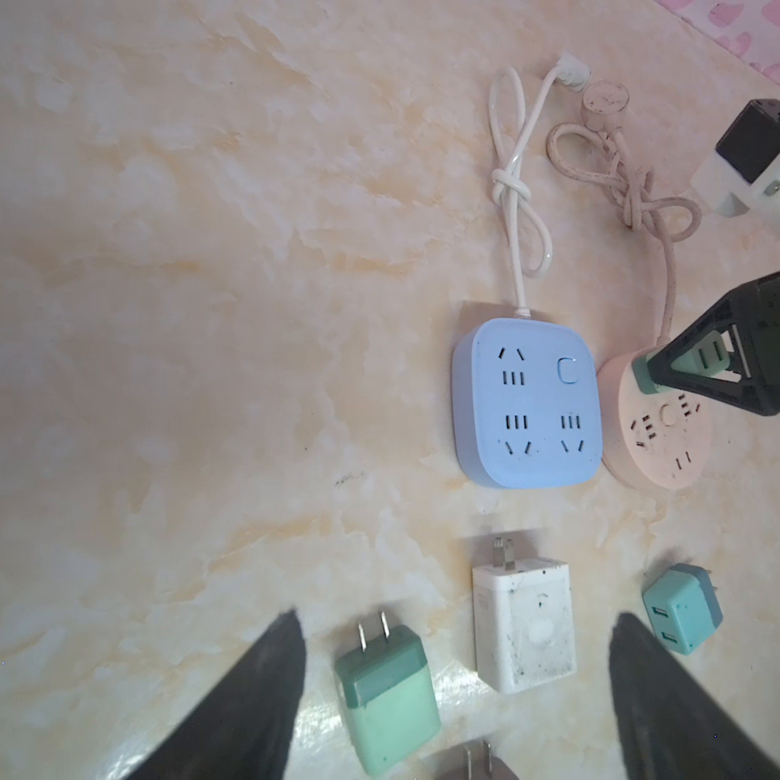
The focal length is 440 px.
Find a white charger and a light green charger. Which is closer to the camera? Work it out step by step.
White charger: pixel (524, 605), depth ≈ 24.2 cm
Light green charger: pixel (381, 673), depth ≈ 20.7 cm
Compare the depths: 20.7 < 24.2
Closer: light green charger
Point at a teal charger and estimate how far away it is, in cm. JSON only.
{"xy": [680, 599], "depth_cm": 30.5}
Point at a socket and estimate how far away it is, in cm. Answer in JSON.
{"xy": [658, 429], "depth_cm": 31.9}
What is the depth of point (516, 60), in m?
0.360
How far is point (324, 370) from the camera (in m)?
0.244
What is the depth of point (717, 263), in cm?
44.4
